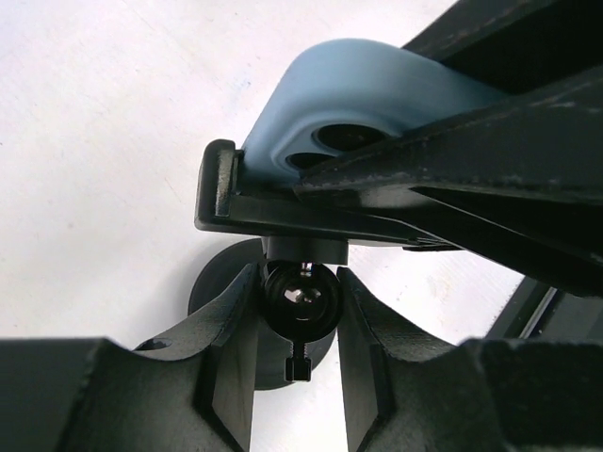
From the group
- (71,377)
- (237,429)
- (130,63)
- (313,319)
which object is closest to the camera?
(71,377)

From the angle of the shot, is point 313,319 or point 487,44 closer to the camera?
point 487,44

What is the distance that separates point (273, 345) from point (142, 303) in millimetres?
100

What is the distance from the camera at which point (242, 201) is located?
0.363 ft

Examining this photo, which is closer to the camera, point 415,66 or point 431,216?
point 415,66

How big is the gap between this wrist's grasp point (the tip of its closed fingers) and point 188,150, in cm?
18.8

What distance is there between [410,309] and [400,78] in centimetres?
26.1

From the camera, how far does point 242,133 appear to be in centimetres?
30.2

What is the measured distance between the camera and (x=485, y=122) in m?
0.060

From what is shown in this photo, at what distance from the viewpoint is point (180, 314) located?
10.69 inches

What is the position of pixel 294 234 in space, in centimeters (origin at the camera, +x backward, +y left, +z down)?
(-12.1, 0.3, 0.1)

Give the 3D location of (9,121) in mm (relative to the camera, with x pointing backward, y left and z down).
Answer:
(-275, 221, -83)

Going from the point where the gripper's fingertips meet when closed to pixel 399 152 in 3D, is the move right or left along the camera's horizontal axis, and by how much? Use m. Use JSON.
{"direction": "right", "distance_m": 0.021}

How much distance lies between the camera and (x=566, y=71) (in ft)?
0.211

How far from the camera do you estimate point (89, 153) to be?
281mm

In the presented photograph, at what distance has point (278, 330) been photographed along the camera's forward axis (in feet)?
0.412

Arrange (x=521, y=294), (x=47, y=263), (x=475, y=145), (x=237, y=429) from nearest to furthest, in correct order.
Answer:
1. (x=475, y=145)
2. (x=237, y=429)
3. (x=47, y=263)
4. (x=521, y=294)

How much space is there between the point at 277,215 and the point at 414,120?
54 millimetres

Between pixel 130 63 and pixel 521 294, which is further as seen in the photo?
pixel 521 294

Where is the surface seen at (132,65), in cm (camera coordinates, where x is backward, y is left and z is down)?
(-29.9, 14.0, -13.6)

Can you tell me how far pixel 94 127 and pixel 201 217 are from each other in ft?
0.762

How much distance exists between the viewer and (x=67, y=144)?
279 mm

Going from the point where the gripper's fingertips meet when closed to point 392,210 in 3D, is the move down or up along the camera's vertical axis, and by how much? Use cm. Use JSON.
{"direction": "up", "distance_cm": 2.3}

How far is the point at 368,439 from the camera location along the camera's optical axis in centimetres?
7.7

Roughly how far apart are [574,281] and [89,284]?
0.928 ft

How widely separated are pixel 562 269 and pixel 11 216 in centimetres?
32.5

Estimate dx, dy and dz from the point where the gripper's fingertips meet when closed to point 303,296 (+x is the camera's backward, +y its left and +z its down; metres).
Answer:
(0.026, -0.002, 0.004)
